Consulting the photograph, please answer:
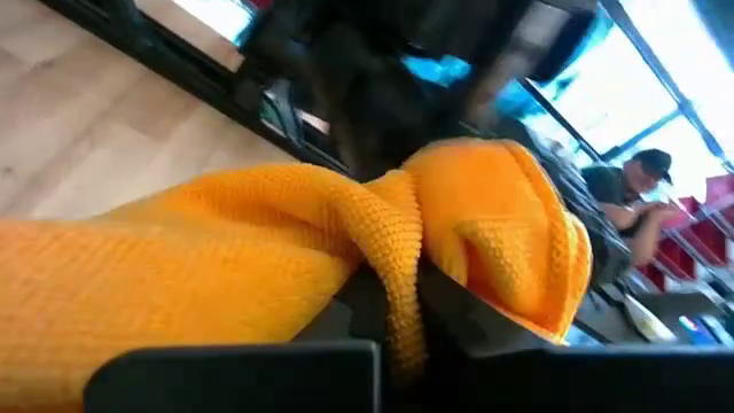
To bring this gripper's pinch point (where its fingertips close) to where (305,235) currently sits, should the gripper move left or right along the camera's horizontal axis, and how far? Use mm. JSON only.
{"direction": "left", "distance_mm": 27}

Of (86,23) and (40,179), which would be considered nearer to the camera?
(40,179)

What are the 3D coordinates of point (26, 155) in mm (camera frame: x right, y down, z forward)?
(-281, -42, 300)

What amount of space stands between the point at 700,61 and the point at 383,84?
3509mm

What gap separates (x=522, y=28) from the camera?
0.119 metres

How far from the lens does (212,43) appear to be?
0.554 m

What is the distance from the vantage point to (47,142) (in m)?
0.317

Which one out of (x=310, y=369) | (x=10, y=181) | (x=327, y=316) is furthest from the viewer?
(x=10, y=181)

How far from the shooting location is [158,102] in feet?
1.414

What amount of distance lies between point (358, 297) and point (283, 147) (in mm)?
478

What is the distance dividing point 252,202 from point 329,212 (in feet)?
0.075

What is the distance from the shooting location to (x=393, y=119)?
15.6 centimetres

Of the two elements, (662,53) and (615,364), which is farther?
(662,53)

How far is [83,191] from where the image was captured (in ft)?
1.022

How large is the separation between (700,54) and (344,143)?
3514 mm

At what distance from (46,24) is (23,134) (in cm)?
17.1

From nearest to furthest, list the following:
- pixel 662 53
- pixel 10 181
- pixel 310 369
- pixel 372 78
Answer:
pixel 310 369 → pixel 372 78 → pixel 10 181 → pixel 662 53

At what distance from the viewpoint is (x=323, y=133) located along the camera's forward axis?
1.925 feet

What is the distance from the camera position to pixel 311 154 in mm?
542

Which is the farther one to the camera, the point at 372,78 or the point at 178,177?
the point at 178,177

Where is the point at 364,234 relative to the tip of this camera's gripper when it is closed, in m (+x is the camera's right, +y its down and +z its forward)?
(-0.011, -0.012, -0.023)

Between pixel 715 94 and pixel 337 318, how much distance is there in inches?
145.85

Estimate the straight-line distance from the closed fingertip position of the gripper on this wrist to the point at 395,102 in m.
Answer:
0.082

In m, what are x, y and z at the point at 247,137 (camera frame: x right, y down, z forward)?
(-0.163, -0.095, 0.497)

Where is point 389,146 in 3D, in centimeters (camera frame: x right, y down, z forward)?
(0.9, -2.6, 15.6)

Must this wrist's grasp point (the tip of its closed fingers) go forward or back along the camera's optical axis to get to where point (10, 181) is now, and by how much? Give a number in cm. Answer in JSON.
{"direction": "forward", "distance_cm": 17.1}

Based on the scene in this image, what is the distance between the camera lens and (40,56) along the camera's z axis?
0.365 m
